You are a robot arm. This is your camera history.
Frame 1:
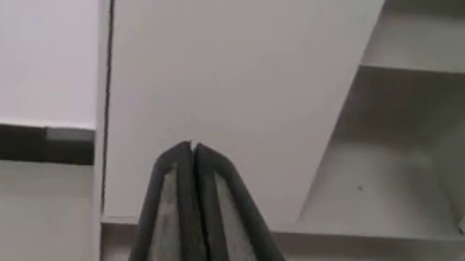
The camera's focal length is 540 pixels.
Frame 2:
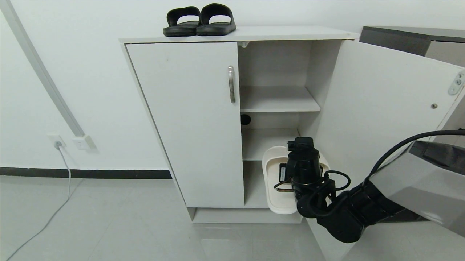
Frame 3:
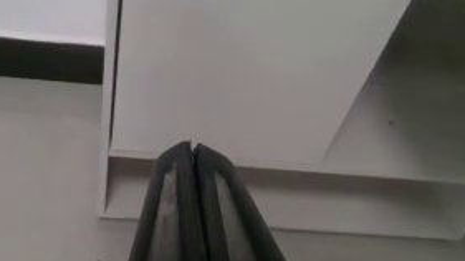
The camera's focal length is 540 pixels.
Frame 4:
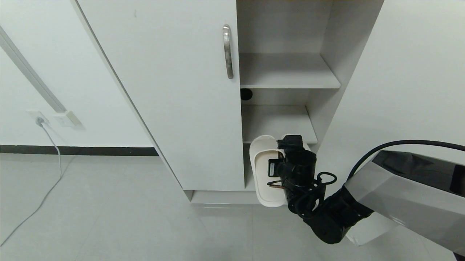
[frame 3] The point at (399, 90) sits 76.3 cm from the camera.
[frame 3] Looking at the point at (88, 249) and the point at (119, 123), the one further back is the point at (88, 249).
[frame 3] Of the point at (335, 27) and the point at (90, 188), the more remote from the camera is the point at (90, 188).
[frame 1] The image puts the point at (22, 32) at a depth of 75.4 cm.
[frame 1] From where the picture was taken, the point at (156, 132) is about 56.1 cm away.
